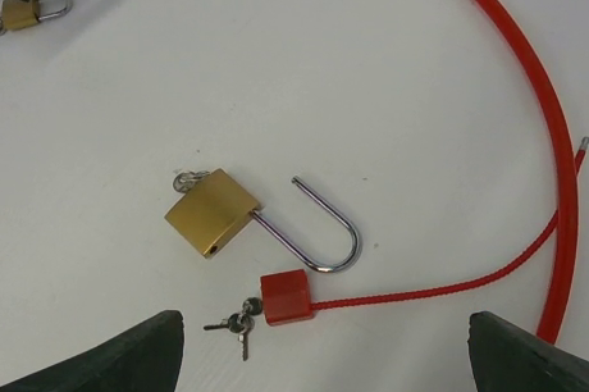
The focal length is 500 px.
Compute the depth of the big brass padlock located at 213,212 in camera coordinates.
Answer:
approximately 36.7 centimeters
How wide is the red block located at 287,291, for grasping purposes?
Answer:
approximately 3.3 centimeters
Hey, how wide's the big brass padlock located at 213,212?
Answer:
approximately 5.5 centimeters
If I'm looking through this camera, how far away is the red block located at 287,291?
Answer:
approximately 33.6 centimeters
